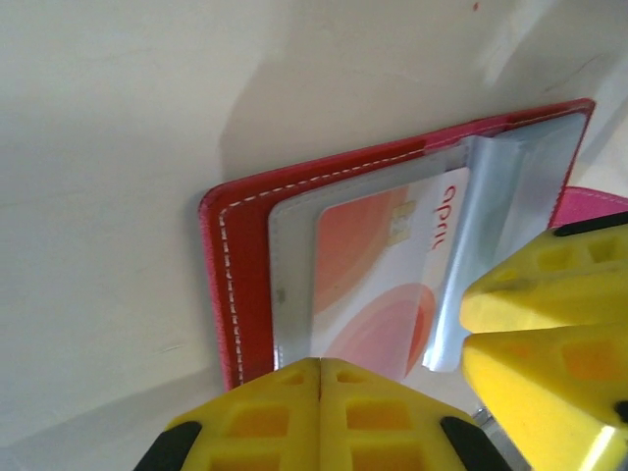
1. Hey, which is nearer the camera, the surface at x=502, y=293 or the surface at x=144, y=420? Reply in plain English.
Looking at the surface at x=502, y=293 and the surface at x=144, y=420, the camera sits closer to the surface at x=144, y=420.
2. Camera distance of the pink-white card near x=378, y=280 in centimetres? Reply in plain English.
Looking through the camera, the pink-white card near x=378, y=280 is about 10.5 cm away.
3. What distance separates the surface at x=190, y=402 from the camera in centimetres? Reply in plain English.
Seen from the camera, the surface at x=190, y=402 lies at a depth of 9.1 cm.
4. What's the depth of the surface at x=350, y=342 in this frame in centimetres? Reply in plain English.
The depth of the surface at x=350, y=342 is 11.1 cm.
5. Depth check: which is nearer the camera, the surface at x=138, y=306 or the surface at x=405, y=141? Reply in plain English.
Of the surface at x=138, y=306 and the surface at x=405, y=141, the camera is closer to the surface at x=138, y=306.
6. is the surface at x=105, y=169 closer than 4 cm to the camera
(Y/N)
N
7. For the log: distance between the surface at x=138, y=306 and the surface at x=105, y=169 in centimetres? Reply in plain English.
Measured point to point, the surface at x=138, y=306 and the surface at x=105, y=169 are 2.7 cm apart.
